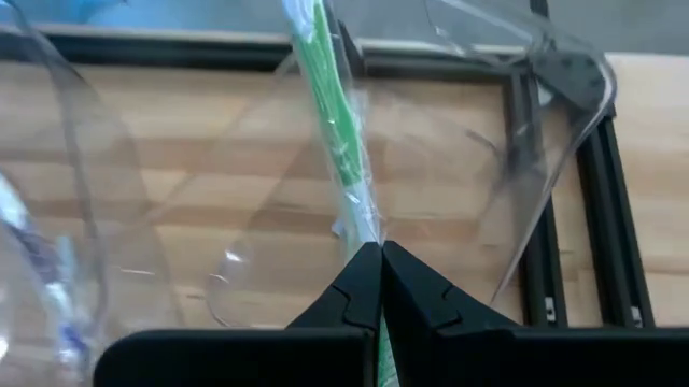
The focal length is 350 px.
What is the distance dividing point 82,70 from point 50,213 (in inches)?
5.29

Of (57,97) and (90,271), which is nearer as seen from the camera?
(90,271)

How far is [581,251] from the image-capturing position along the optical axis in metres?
0.25

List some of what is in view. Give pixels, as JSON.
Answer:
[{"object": "slim green-and-white wrapped toothbrush", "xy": [335, 128]}, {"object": "clear plastic bin", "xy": [516, 161]}]

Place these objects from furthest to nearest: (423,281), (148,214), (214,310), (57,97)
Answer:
(57,97) > (148,214) > (214,310) > (423,281)

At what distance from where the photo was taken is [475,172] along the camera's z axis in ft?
0.87

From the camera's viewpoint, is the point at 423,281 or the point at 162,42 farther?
the point at 162,42

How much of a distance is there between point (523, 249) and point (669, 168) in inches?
5.20

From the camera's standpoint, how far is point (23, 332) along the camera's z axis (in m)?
0.24

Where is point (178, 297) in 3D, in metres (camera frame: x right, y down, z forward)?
(-0.122, 0.073, 0.243)

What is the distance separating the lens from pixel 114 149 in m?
0.28

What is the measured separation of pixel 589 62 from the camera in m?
0.28

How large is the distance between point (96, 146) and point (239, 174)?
0.408ft

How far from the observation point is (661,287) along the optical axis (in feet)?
0.78

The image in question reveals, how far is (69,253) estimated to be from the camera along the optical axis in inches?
10.04

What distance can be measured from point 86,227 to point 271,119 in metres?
0.16

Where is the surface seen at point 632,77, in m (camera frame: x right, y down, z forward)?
(0.231, -0.096, 0.286)

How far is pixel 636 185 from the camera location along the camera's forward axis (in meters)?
0.26
